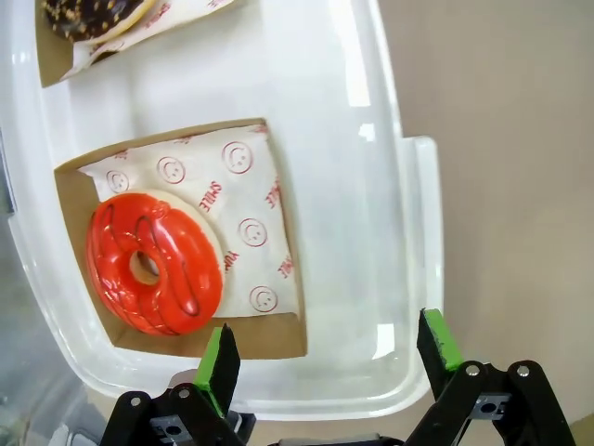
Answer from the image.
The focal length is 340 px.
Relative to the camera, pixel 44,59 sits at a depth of 14.9 centimetres.
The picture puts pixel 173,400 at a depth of 9.0 centimetres.
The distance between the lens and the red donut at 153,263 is 18.5 centimetres.
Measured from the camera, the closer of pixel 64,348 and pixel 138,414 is pixel 138,414.
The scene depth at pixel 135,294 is 18.1 centimetres.
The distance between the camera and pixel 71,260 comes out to 22.3 centimetres.
